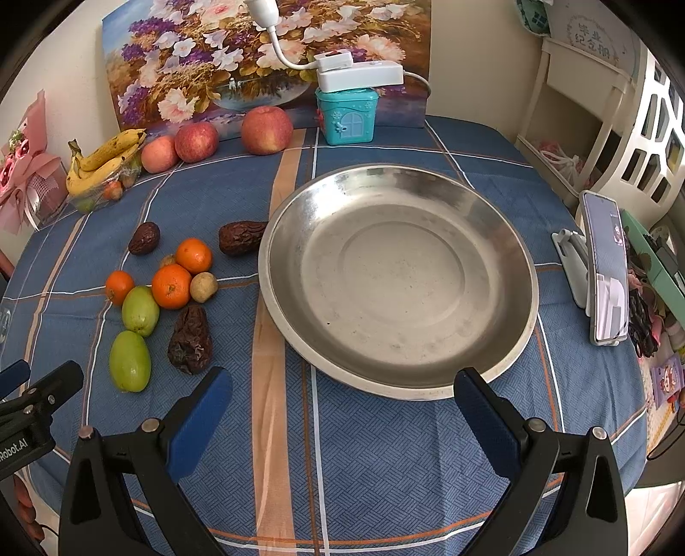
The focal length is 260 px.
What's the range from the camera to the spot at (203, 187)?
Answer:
approx. 291mm
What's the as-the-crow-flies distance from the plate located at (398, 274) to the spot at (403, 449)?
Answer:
approx. 140mm
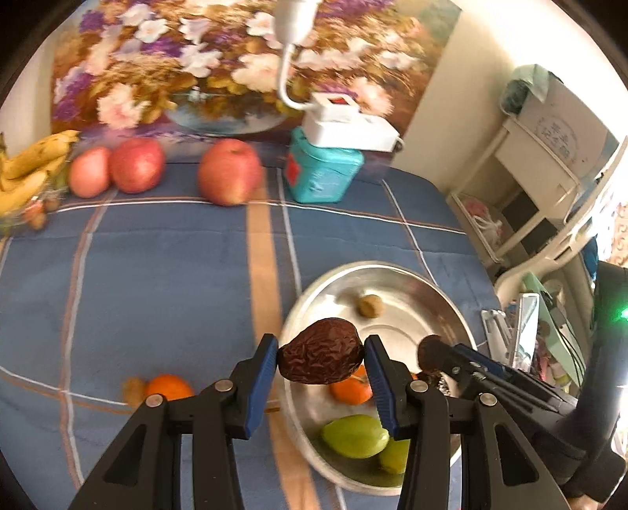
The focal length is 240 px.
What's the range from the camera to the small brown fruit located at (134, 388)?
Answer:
approx. 125mm
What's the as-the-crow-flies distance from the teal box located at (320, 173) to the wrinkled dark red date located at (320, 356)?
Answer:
approx. 227mm
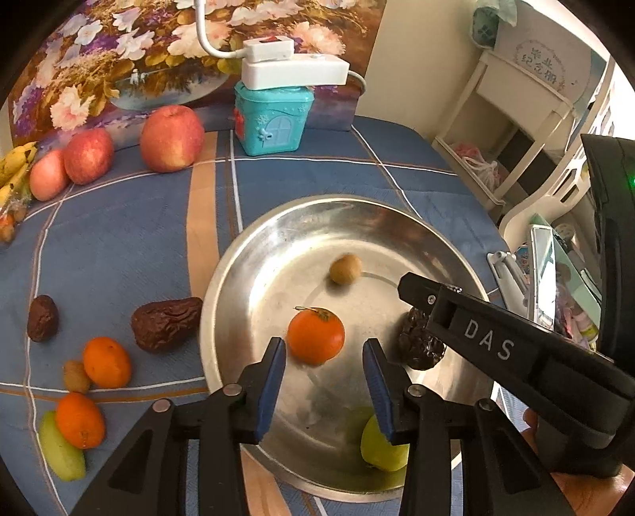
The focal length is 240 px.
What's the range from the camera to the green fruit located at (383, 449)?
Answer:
approx. 113mm
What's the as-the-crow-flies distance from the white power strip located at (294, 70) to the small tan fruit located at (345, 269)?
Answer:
approx. 212mm
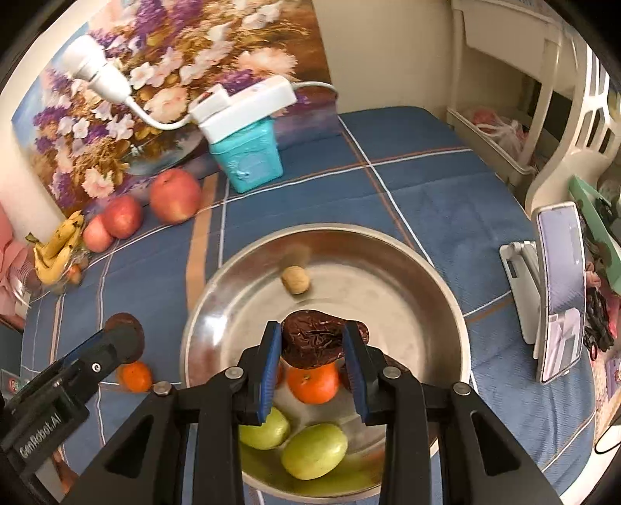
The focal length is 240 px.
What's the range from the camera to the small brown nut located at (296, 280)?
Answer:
approx. 206mm
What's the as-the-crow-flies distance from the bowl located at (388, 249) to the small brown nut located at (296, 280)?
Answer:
approx. 84mm
